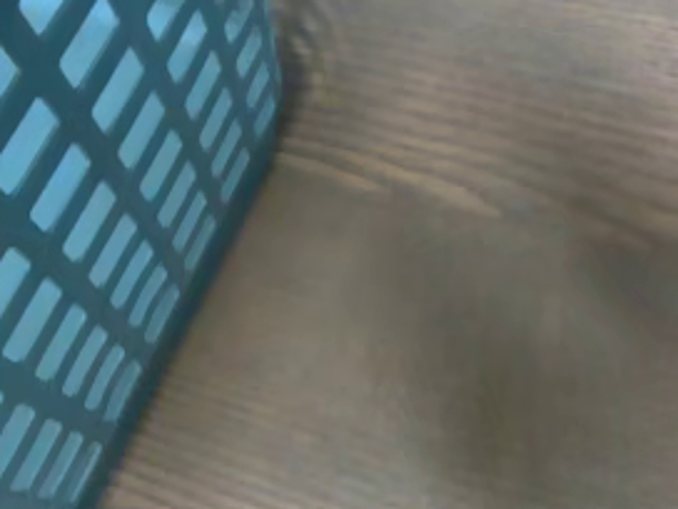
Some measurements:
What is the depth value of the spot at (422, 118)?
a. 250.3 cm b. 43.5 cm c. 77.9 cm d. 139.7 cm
b. 43.5 cm
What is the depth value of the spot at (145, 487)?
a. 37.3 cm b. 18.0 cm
a. 37.3 cm
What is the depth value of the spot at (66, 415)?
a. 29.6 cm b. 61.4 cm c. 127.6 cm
a. 29.6 cm
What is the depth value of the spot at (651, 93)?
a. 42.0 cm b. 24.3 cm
a. 42.0 cm
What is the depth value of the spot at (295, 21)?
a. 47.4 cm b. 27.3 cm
a. 47.4 cm
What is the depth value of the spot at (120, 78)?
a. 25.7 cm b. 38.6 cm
a. 25.7 cm
